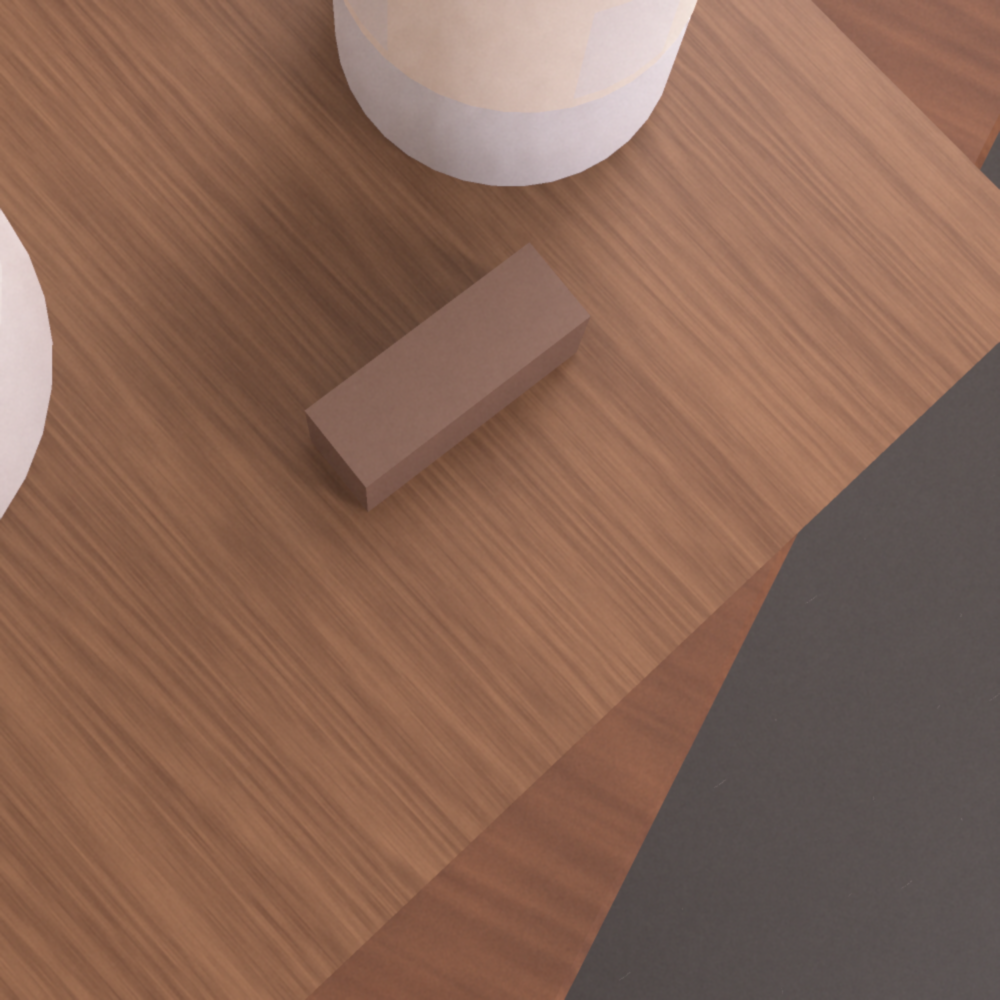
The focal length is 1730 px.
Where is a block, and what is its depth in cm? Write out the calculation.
Position in the image: (447, 376)
Edge pixels: (331, 465), (564, 286)
Size in the image = sqrt((564 - 331)^2 + (465 - 286)^2) = 294 px
Actual size: about 5.9 cm
Distance from the camera = focal length * actual size / size in the image = 1730 * 5.9 / 294 = 34.7 cm
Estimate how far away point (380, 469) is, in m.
0.34
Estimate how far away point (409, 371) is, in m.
0.34
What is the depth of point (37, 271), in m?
0.37
